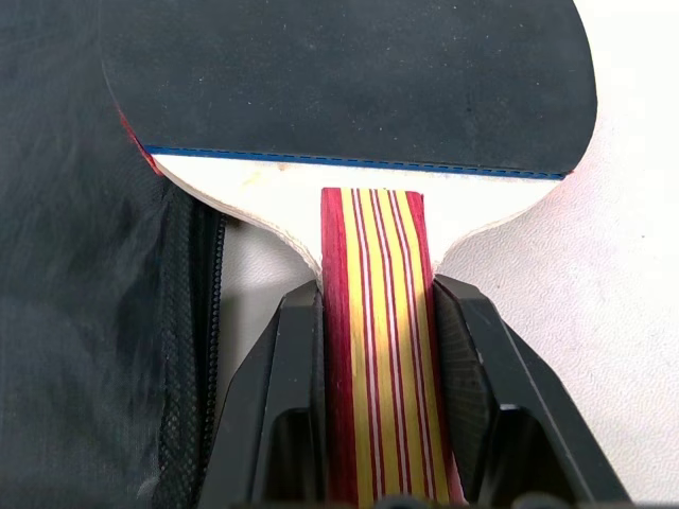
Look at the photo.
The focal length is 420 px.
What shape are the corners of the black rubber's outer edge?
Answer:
rounded, curved
Say the depth of the table tennis paddle at pixel (350,75). Reply in plain English.
Answer:
Relative to the camera, the table tennis paddle at pixel (350,75) sits at a depth of 0.114 m.
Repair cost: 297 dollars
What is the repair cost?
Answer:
The repair cost is 297 dollars.
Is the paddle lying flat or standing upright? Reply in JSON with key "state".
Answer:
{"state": "lying flat"}
Give me the range from the camera to pixel (208,370). Reply in plain English.
Answer:
Pixel (208,370) sits 0.100 m from the camera.
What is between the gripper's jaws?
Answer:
a striped paddle handle
